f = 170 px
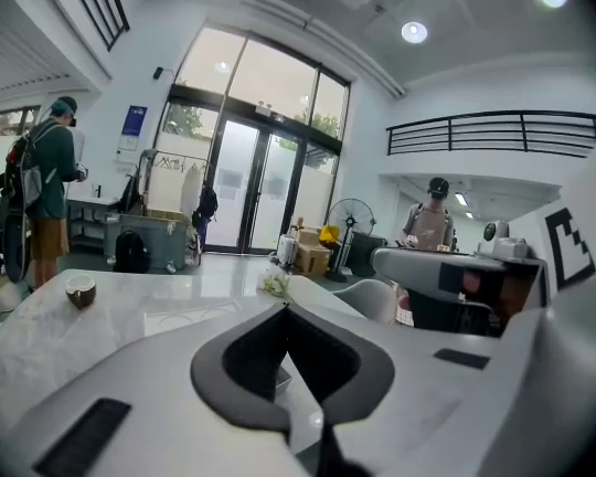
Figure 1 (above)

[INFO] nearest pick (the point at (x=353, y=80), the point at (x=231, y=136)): point at (x=231, y=136)
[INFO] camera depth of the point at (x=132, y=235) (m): 1.38
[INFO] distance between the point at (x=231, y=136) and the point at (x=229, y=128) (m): 0.14
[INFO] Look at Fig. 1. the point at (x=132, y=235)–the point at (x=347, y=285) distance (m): 3.16
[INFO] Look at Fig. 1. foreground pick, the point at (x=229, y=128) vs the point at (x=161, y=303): point at (x=161, y=303)
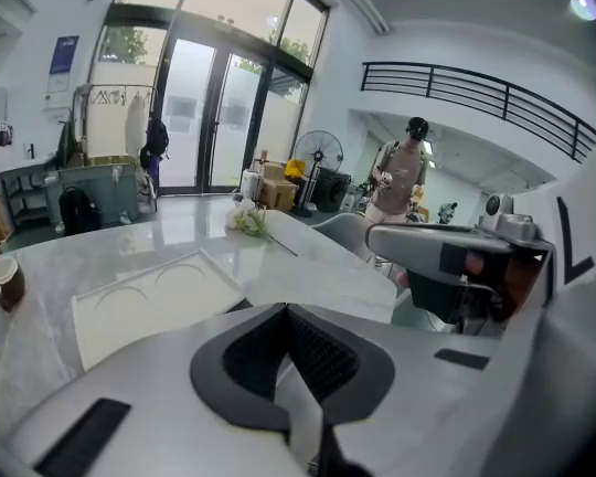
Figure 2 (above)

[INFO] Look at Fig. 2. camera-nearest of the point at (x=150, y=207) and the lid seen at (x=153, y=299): lid seen at (x=153, y=299)
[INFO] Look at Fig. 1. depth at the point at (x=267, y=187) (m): 2.94
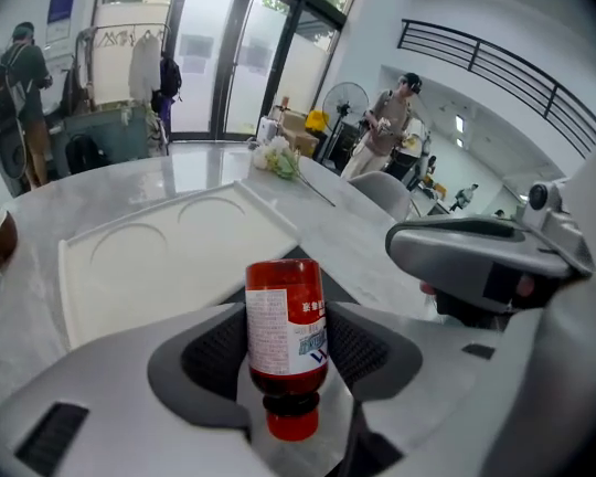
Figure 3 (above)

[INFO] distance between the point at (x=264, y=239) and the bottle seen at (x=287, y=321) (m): 0.13
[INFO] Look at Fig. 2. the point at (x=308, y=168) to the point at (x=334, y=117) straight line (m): 1.43
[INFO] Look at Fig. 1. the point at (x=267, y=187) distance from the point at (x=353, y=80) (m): 3.55
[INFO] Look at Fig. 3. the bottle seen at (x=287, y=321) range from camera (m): 0.08
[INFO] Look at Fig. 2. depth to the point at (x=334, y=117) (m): 3.13
